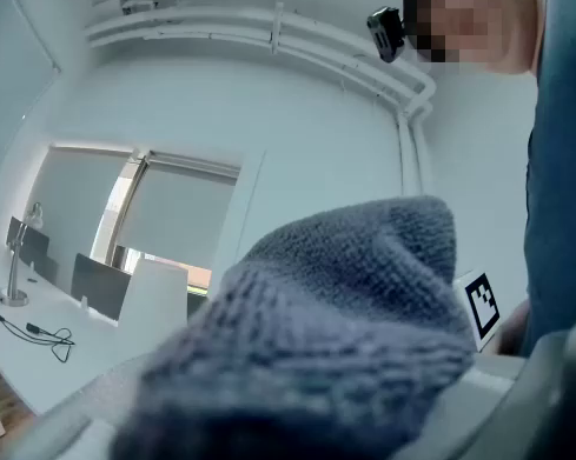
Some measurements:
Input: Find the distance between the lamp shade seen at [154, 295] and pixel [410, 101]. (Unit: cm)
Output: 218.8cm
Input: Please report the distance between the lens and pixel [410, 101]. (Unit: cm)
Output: 125.9cm
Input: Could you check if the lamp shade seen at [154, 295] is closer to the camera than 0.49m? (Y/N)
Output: Y
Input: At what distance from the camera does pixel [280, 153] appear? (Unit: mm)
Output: 1035mm
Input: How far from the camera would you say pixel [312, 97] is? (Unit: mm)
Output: 1221mm
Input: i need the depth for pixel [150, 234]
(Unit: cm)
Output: 99.5cm
